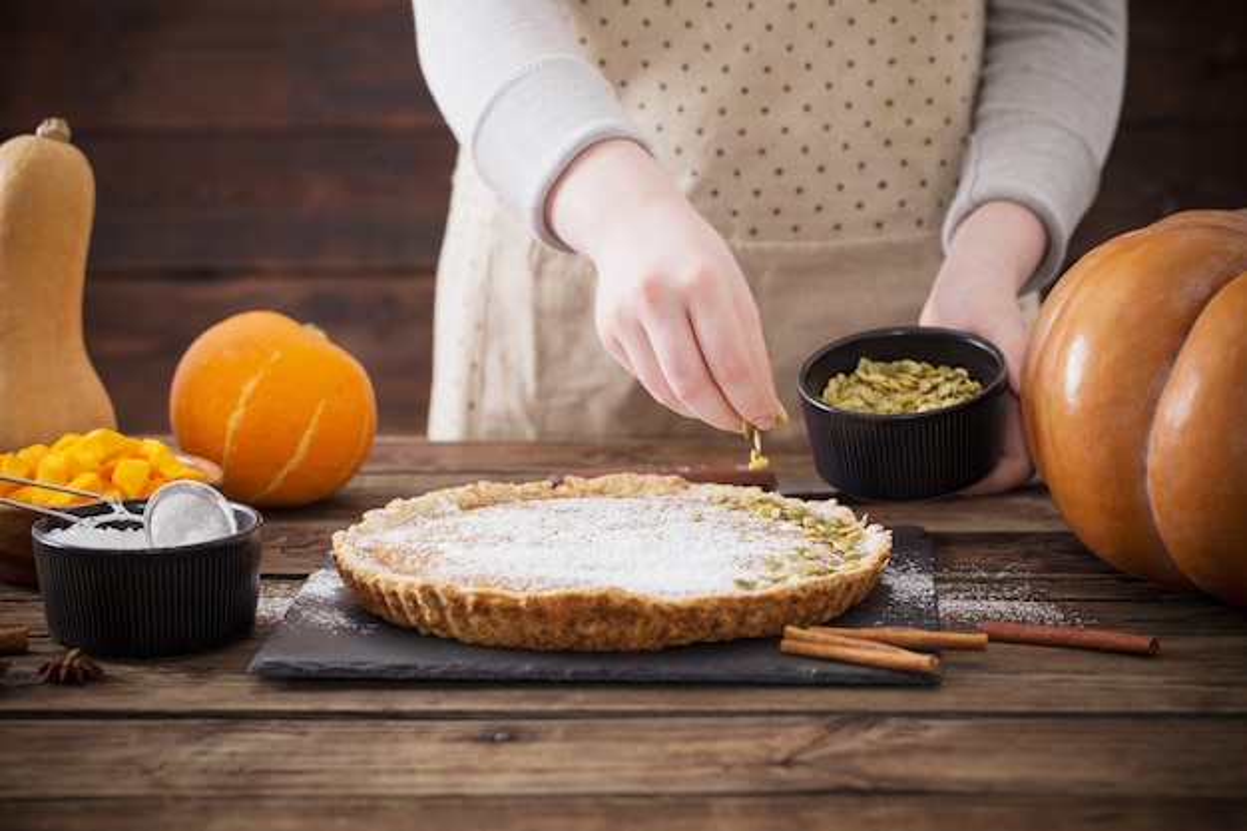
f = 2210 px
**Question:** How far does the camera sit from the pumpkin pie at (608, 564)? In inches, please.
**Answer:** 39.5 in.

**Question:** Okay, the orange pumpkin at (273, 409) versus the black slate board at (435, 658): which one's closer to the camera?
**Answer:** The black slate board.

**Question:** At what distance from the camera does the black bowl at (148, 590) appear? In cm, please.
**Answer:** 96.0 cm.

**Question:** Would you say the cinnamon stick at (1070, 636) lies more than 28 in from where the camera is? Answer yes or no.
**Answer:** Yes.

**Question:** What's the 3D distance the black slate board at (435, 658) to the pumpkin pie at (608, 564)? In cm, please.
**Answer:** 10.0 cm.

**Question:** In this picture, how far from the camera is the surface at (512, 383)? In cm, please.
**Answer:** 152.3 cm.

